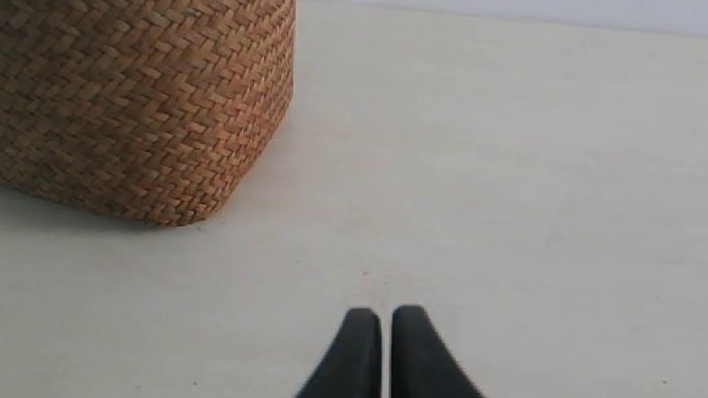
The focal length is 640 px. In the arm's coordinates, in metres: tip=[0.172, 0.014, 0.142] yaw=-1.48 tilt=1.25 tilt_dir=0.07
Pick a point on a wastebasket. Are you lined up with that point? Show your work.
Wastebasket: pixel (131, 63)
Spot straight below the gripper: below the image
Gap right in the image ≈ -0.114 m
Gap up in the image ≈ 0.194 m
Image right, in the arm's axes = (cos(yaw), sin(yaw)) = (cos(-1.48), sin(-1.48)) = (0.091, -0.996)
Image up, in the arm's axes = (-sin(yaw), cos(yaw)) = (0.996, 0.091)
Move = gap right * image right + gap up * image up = -0.114 * (0.091, -0.996) + 0.194 * (0.996, 0.091) = (0.183, 0.131) m
Target = tip + move = (0.172, 0.014) + (0.183, 0.131) = (0.355, 0.145) m
Distance to move = sqrt(0.183^2 + 0.131^2) = 0.225 m
Lined up (within 0.02 m)? 0.225 >= 0.02, so no
